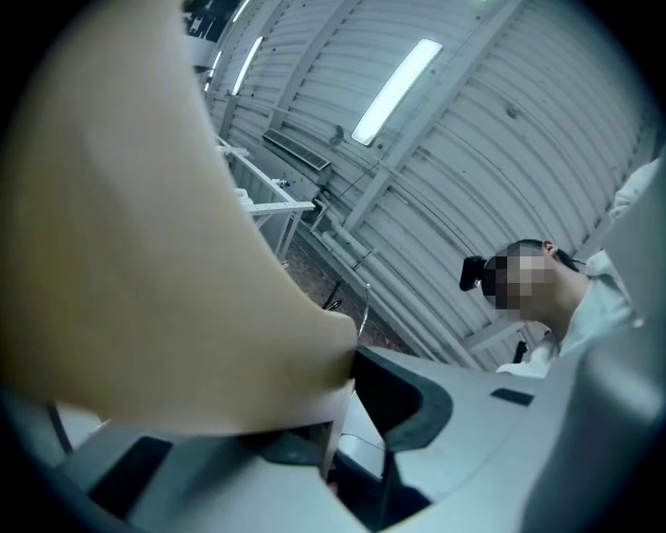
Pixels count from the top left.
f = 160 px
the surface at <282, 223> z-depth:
106 cm.
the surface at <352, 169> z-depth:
169 cm.
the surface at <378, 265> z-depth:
146 cm.
